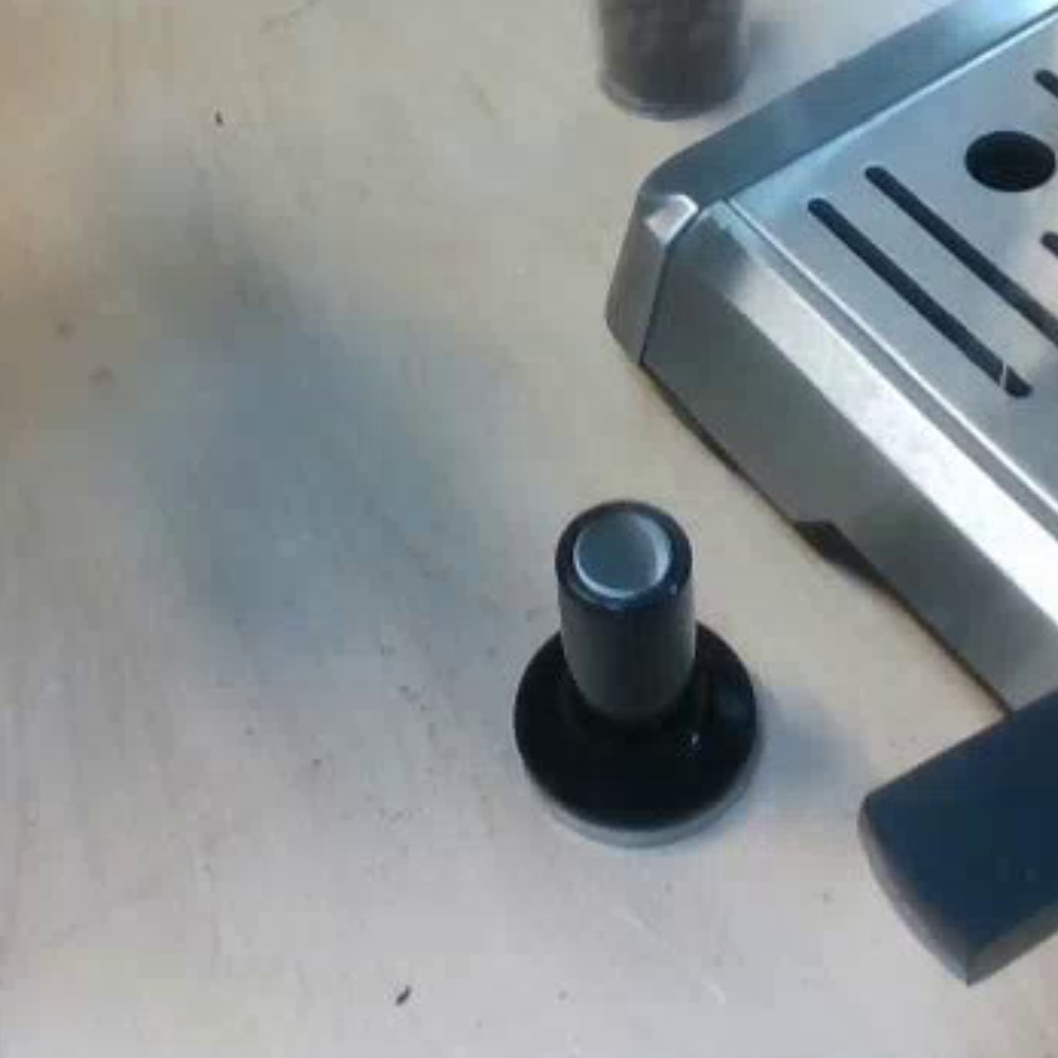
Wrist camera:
true width of the tamper (metres) = 0.046
distance the slotted steel drip tray at [937, 257] to the tamper at [635, 672] (metres) = 0.111
